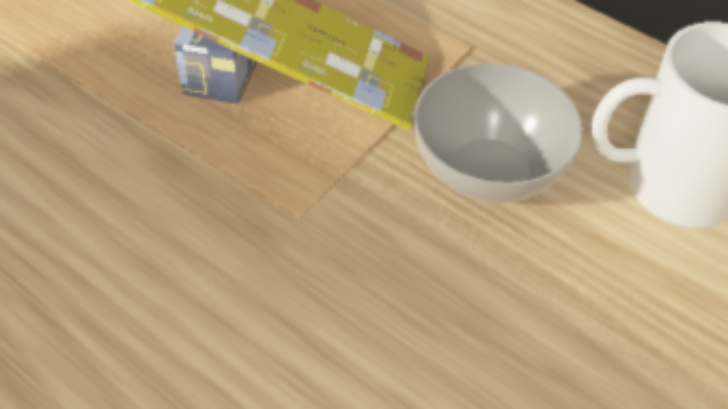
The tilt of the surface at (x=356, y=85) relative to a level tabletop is 22°.
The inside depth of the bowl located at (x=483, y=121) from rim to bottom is 4.9 centimetres.
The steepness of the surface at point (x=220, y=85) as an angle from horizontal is 90°.
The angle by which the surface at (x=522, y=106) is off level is 60°.
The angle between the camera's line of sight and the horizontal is 51°.
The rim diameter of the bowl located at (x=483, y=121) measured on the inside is 10.9 centimetres.
